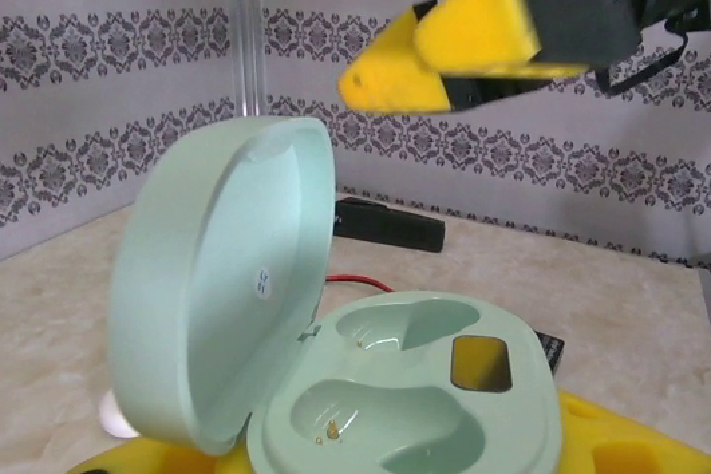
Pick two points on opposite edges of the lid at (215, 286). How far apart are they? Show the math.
Actual span ≈ 4.0 cm
Edge pixels: (174, 442), (261, 118)
Span in the image = √((261 − 174)² + (442 − 118)²) = 335 px
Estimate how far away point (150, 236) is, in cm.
4.9
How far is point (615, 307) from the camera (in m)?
0.542
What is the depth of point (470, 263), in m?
0.608
